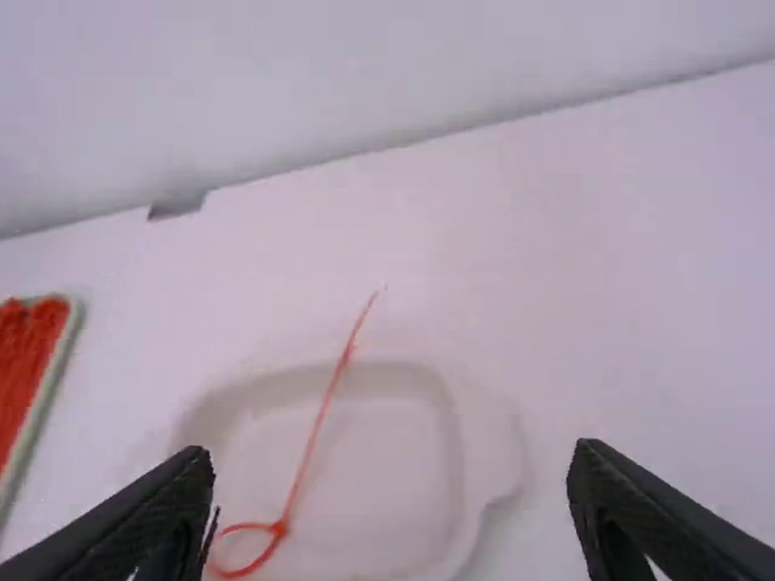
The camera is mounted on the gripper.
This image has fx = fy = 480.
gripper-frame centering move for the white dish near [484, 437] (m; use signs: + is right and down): [+0.053, +0.118]
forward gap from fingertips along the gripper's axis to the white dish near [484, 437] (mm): 139
